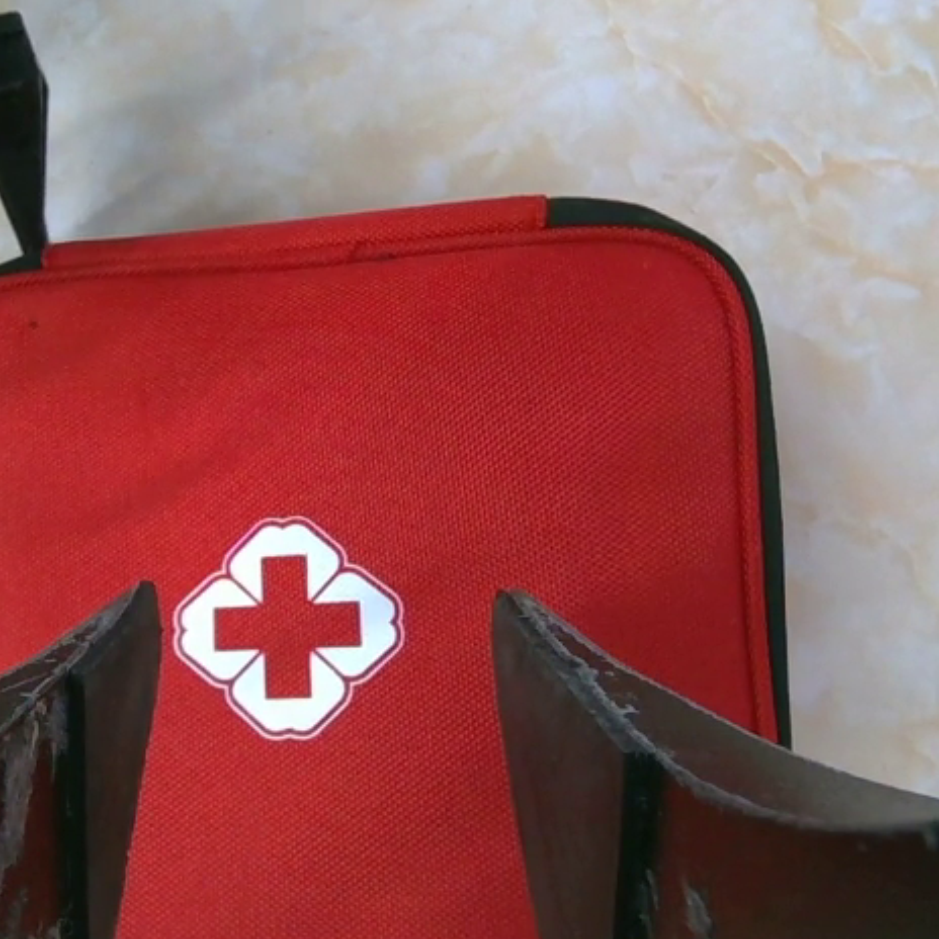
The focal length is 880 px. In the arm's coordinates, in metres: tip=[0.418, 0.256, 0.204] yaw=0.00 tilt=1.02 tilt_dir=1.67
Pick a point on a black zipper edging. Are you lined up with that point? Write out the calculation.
Black zipper edging: at (571, 211)
Going straight down, the gripper lands at: (384, 613)
Gap right in the picture ≈ 0.053 m
Gap up in the picture ≈ 0.111 m
Picture right, in the arm's axes = (cos(yaw), sin(yaw)) = (cos(0.00), sin(0.00)) = (1.000, 0.000)
Picture up, in the arm's axes = (-sin(yaw), cos(yaw)) = (0.000, 1.000)
Move = gap right * picture right + gap up * picture up = 0.053 * (1.000, 0.000) + 0.111 * (0.000, 1.000) = (0.053, 0.111) m
New position = tip + move = (0.418, 0.256) + (0.053, 0.111) = (0.471, 0.367) m
Length of the move = sqrt(0.053^2 + 0.111^2) = 0.123 m
Lined up (within 0.02 m)? 0.123 >= 0.02, so no
